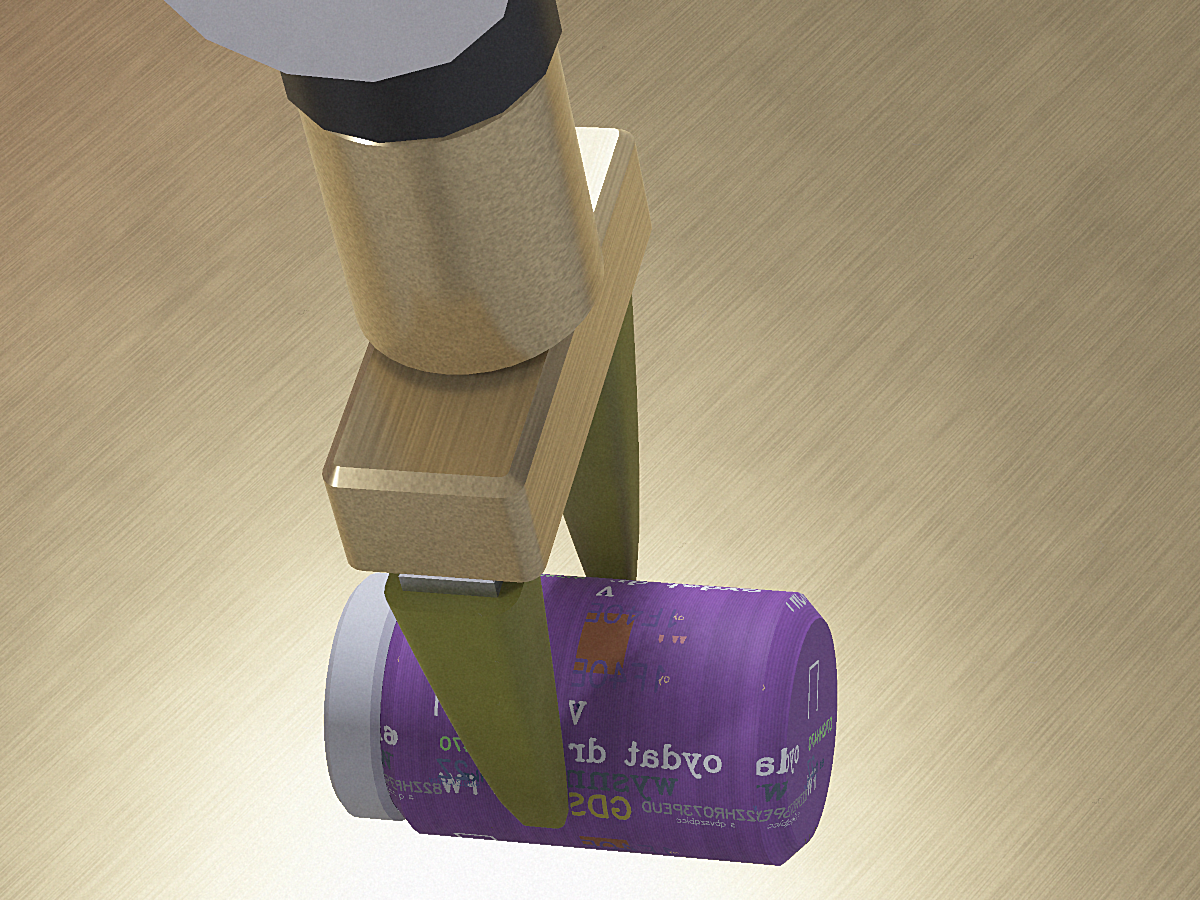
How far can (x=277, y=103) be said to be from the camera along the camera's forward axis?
144.0 centimetres

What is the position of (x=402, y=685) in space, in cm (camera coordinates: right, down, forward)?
(-4.9, 5.9, 108.0)

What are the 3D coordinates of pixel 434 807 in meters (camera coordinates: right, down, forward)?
(-0.042, 0.090, 1.089)

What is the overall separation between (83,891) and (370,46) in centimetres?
42.1

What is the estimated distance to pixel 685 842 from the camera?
1.076 metres

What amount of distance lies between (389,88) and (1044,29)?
0.591m

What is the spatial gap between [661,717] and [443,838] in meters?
0.200

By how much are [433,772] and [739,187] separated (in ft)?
1.256

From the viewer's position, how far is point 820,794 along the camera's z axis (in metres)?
1.101

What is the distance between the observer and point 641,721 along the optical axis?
1.063m

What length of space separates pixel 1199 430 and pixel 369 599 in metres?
0.352

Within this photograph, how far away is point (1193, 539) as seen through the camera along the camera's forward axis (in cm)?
131.9

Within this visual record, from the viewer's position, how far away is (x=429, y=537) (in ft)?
3.179

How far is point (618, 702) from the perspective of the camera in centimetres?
106.5

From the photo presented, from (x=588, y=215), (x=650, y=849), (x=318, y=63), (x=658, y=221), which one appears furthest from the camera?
(x=658, y=221)

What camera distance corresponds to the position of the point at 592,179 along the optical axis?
101.5 cm

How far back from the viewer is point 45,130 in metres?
1.431

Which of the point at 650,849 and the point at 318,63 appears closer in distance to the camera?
the point at 318,63

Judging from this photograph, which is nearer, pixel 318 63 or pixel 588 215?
pixel 318 63

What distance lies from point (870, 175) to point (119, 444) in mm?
265

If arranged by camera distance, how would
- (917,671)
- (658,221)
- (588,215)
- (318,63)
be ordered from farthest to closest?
(658,221) → (917,671) → (588,215) → (318,63)

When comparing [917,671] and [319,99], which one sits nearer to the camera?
[319,99]

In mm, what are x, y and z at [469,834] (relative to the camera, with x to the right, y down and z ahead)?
(-33, 98, 1098)
